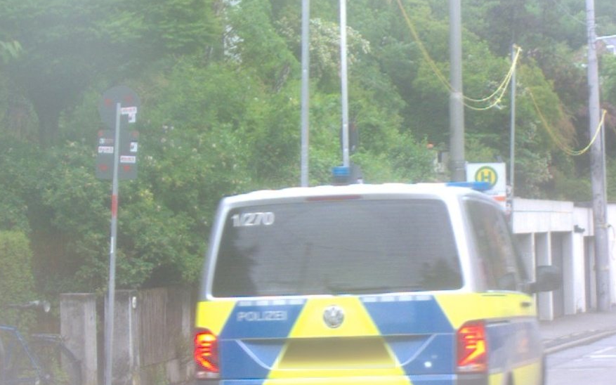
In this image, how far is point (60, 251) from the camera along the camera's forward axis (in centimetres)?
2624

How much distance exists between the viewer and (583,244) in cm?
6702

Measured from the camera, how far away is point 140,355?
24634mm

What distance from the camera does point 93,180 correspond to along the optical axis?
2479cm

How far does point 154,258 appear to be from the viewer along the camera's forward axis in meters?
25.9

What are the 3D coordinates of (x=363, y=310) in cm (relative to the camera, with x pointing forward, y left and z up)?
(1383, -32, -67)

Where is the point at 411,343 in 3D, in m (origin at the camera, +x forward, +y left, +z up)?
(13.74, -0.59, -0.86)

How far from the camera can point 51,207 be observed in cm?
2578

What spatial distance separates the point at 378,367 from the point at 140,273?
1131cm

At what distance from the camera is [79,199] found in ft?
81.8

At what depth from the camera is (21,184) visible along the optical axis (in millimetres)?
25569

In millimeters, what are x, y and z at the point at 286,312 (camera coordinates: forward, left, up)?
(13910, 121, -691)

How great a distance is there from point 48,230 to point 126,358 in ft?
9.24

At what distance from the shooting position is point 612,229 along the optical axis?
73.1 metres
